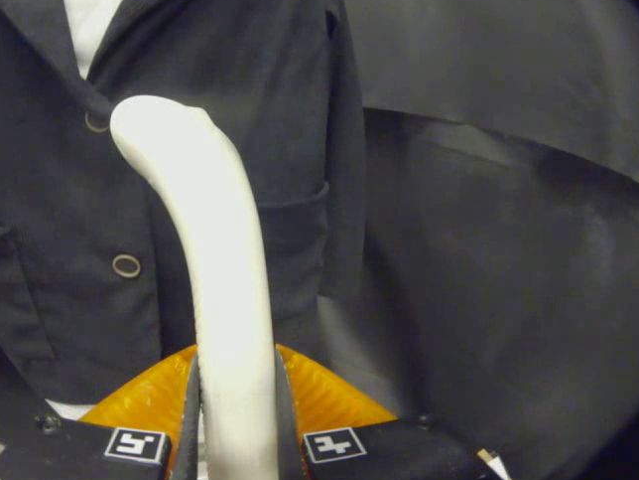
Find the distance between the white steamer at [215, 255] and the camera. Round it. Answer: In camera coordinates, the white steamer at [215, 255] has a depth of 5 inches.
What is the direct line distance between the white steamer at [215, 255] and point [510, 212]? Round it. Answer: The 3D distance between the white steamer at [215, 255] and point [510, 212] comes to 17 inches.
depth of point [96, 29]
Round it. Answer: The range from the camera to point [96, 29] is 5 inches.
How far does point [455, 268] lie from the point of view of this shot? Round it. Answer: Point [455, 268] sits 20 inches from the camera.
